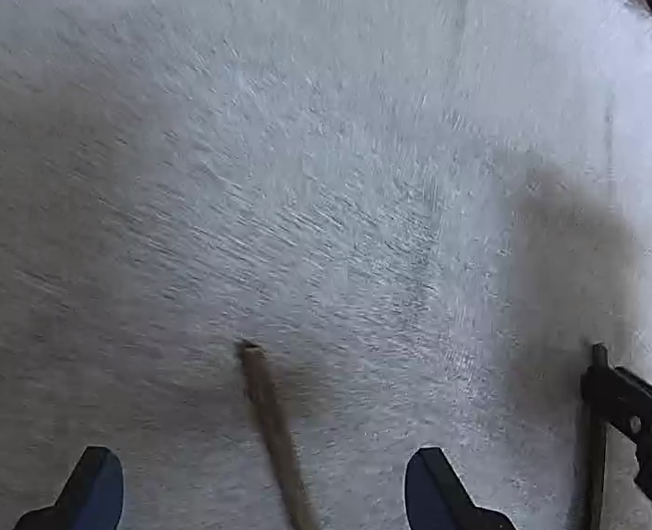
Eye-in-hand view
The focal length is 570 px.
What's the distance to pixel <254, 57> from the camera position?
Roughly 197 millimeters
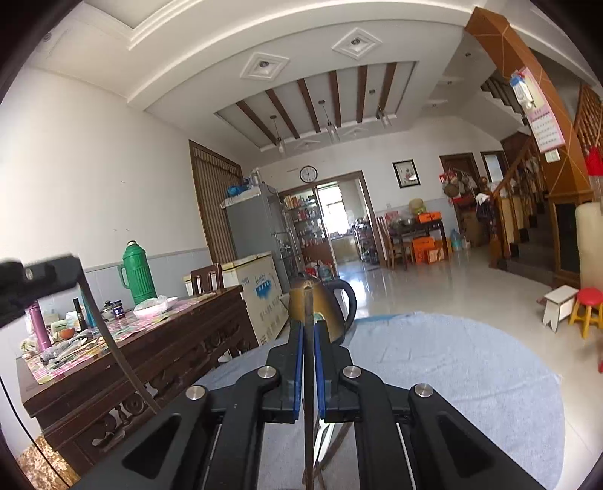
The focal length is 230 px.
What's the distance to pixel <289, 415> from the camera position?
Roughly 64 millimeters
